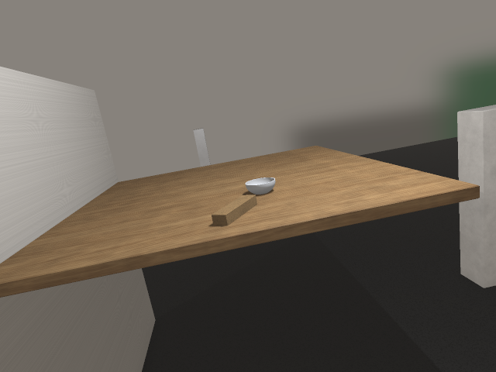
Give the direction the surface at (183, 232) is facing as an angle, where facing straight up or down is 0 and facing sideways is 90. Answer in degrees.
around 0°
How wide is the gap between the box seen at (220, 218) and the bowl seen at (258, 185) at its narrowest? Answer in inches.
around 2.6 inches
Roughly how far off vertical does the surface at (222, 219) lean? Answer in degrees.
around 1°
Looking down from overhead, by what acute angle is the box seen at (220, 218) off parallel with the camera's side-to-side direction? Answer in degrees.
around 62°
